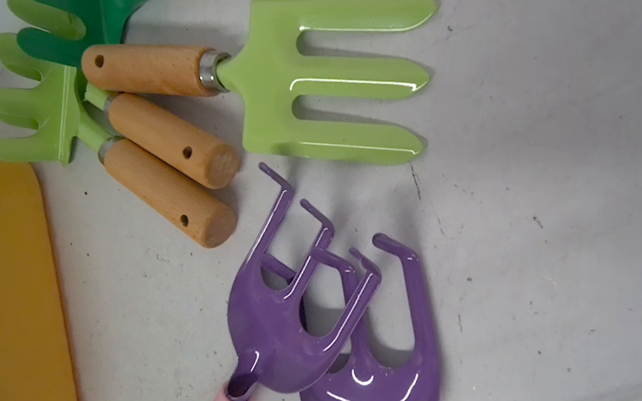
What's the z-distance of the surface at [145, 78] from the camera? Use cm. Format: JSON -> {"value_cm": 24.0}
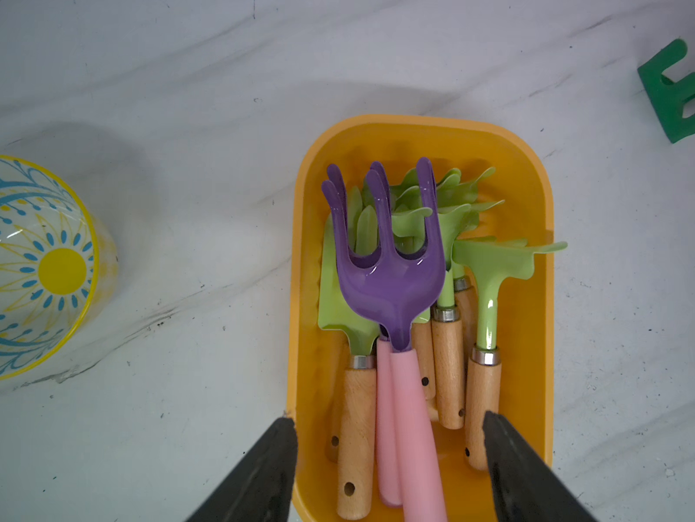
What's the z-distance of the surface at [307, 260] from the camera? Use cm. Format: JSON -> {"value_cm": 18.9}
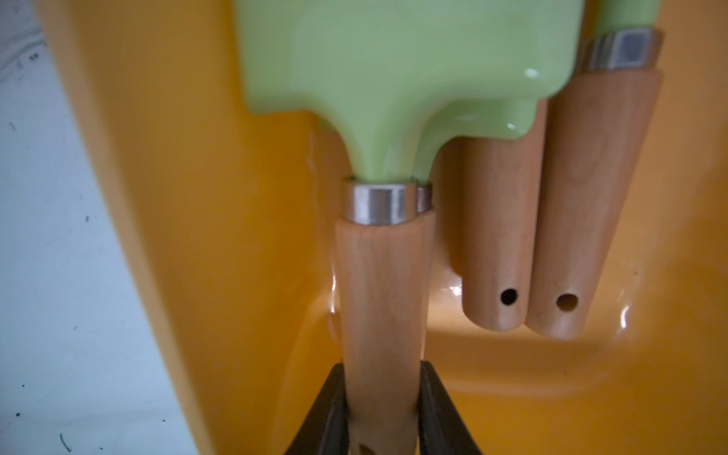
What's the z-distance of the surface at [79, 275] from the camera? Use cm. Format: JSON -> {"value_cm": 13.4}
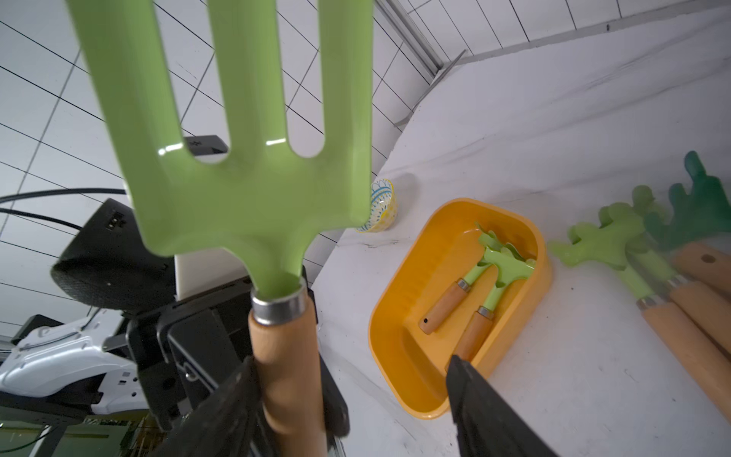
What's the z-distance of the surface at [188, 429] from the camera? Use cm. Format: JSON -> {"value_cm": 6.3}
